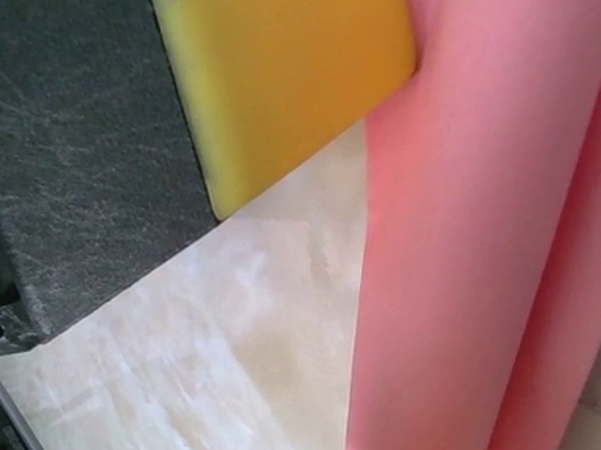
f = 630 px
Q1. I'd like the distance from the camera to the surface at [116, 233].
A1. 7.3 cm

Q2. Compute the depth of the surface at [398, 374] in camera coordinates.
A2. 9.7 cm

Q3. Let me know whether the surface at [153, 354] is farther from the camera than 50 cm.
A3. no

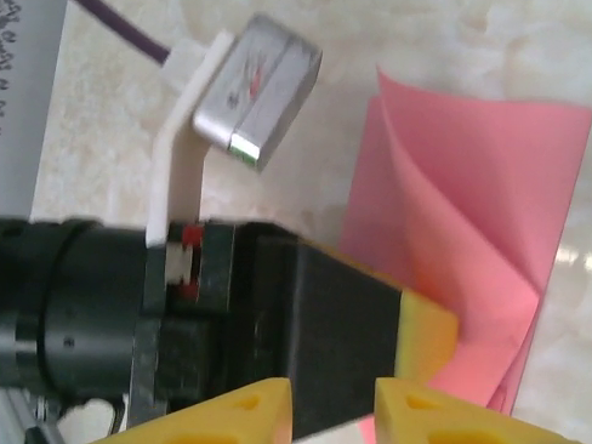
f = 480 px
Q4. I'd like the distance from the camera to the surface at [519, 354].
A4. 15.4 cm

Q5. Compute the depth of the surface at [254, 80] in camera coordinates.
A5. 13.4 cm

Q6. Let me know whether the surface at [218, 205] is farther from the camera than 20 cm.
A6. yes

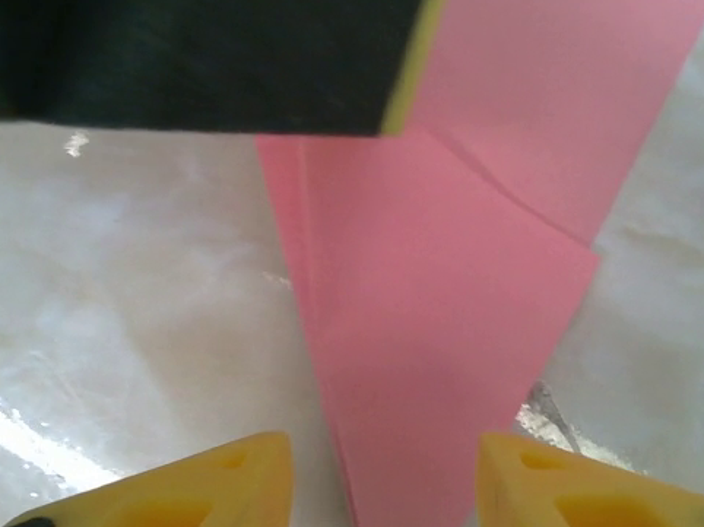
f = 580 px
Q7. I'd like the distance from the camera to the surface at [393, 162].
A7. 12.9 cm

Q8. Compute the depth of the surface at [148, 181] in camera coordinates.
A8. 13.2 cm

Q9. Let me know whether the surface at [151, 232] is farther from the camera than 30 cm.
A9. no

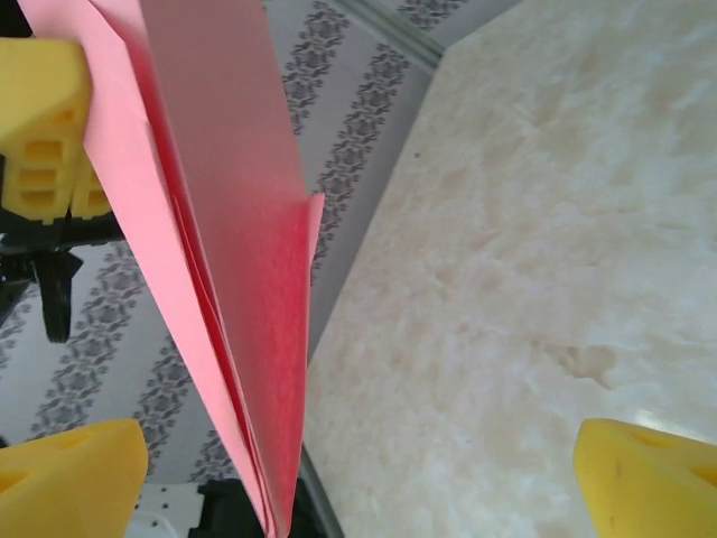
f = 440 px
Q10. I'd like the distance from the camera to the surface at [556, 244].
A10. 36.8 cm

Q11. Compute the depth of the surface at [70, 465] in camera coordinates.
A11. 7.1 cm

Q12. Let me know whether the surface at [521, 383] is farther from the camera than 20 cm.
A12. yes

